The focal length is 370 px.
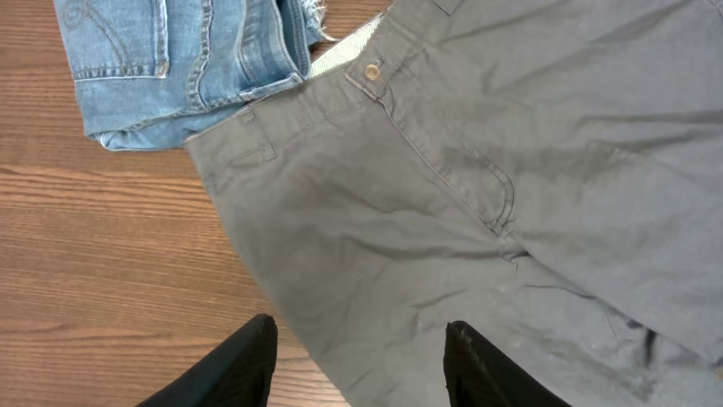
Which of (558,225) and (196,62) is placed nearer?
(196,62)

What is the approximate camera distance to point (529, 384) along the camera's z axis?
62 mm

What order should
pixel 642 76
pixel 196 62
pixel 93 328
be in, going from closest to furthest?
pixel 196 62
pixel 642 76
pixel 93 328

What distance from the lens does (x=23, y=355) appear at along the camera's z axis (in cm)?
39.0

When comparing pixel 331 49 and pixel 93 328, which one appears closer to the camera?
pixel 331 49

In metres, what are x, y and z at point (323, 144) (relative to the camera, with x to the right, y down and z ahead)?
(-0.037, -0.057, 0.351)

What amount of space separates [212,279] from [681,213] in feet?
1.485

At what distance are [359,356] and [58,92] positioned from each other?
0.412 meters

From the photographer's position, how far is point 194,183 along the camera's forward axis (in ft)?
1.218

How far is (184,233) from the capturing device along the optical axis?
0.373 meters

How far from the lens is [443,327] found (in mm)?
352

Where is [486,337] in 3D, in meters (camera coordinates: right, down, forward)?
(0.117, 0.126, 0.346)

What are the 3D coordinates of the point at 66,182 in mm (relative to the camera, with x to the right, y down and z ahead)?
(-310, -23, 380)

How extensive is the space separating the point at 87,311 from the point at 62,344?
4.6cm

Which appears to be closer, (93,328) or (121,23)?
(121,23)

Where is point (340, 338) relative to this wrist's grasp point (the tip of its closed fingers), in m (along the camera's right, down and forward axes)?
(-0.021, 0.099, 0.267)

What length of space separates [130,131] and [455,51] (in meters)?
0.319

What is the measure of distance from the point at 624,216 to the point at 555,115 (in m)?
0.113

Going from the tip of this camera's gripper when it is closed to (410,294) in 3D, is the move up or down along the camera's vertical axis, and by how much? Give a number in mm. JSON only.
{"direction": "down", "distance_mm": 53}

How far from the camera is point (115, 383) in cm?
38.4

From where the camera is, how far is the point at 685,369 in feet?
1.088

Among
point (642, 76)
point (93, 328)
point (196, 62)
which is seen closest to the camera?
point (196, 62)

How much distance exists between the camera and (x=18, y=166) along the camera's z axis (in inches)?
15.08

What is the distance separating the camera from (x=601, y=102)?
339 mm

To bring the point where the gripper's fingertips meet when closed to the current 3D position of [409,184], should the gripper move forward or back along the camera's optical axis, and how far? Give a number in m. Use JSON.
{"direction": "forward", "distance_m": 0.256}

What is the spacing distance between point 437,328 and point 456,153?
16.9 centimetres

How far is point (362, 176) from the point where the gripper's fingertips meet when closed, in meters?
0.265
